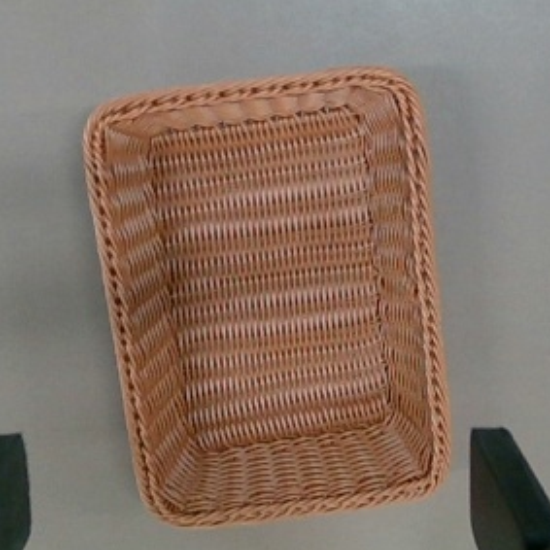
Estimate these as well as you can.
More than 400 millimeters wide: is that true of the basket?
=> No
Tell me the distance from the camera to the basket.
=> 601 millimeters
